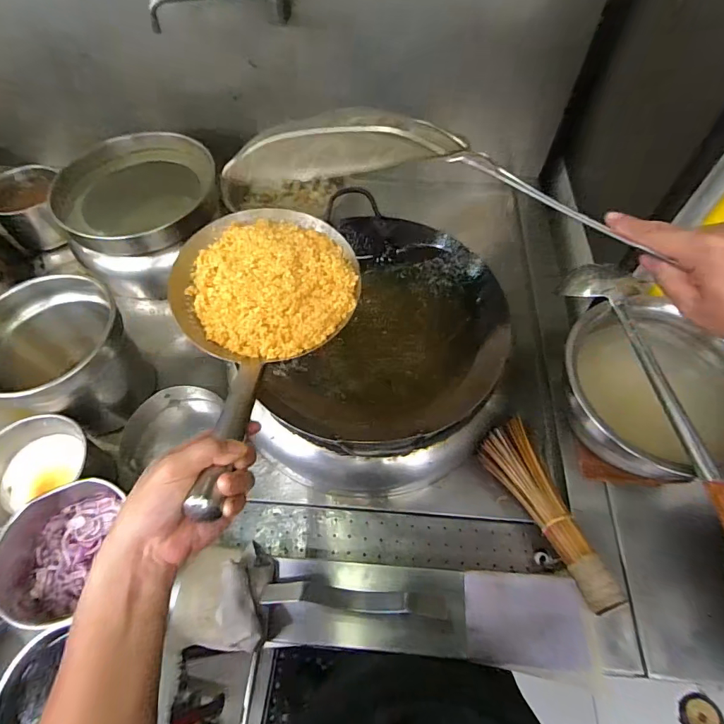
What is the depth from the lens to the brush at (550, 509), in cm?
65.4
